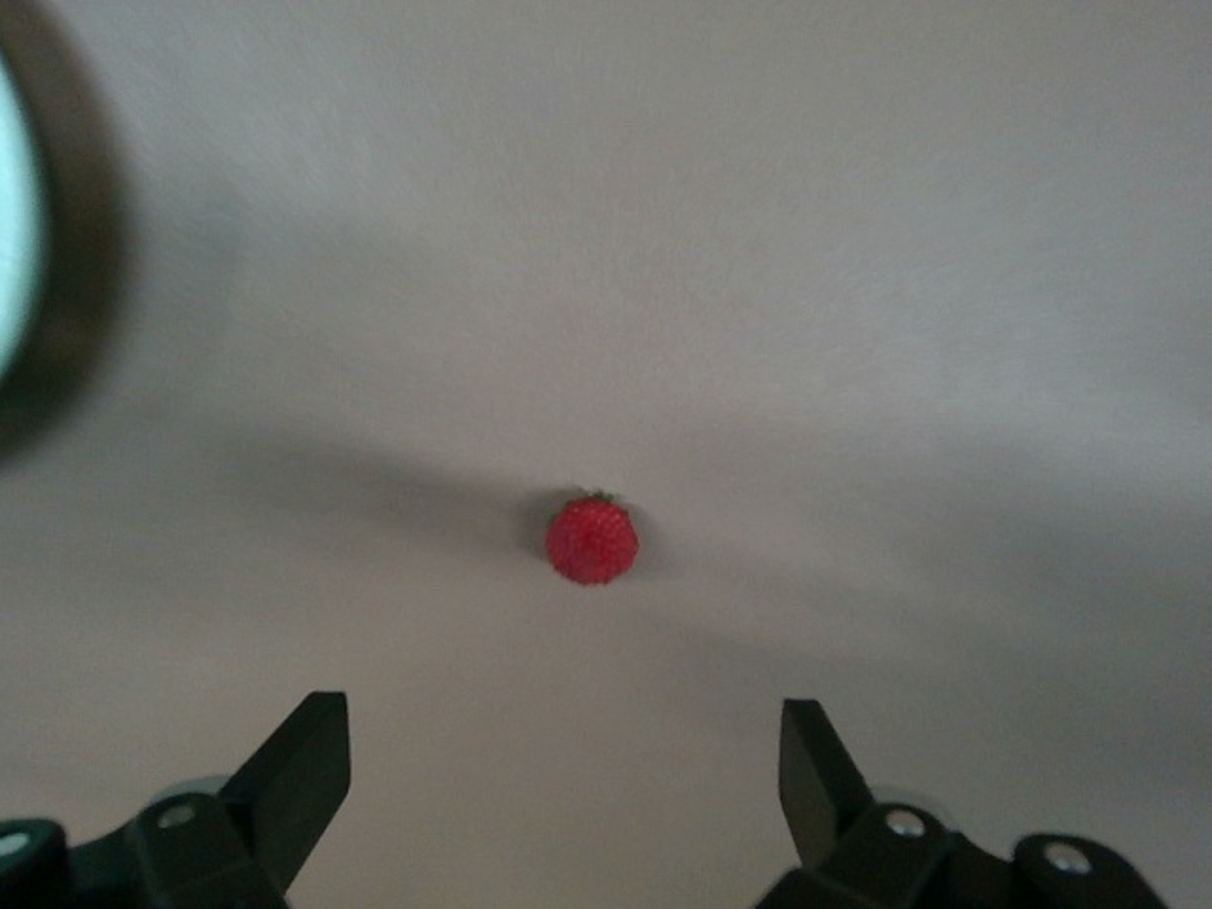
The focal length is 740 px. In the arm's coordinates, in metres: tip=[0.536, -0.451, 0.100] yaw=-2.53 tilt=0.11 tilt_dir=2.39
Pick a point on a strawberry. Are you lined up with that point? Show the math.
Strawberry: pixel (591, 534)
Spot straight below the gripper: (576, 587)
Gap right in the image: about 0.006 m
Gap up in the image: about 0.020 m
Image right, in the arm's axes = (cos(yaw), sin(yaw)) = (cos(-2.53), sin(-2.53)) = (-0.819, -0.574)
Image up, in the arm's axes = (-sin(yaw), cos(yaw)) = (0.574, -0.819)
Move = gap right * image right + gap up * image up = 0.006 * (-0.819, -0.574) + 0.020 * (0.574, -0.819) = (0.007, -0.020) m
Goal = tip + move = (0.536, -0.451) + (0.007, -0.020) = (0.543, -0.471) m
Distance to move = sqrt(0.007^2 + (-0.020)^2) = 0.021 m
Lined up (within 0.02 m)? 0.021 >= 0.02, so no
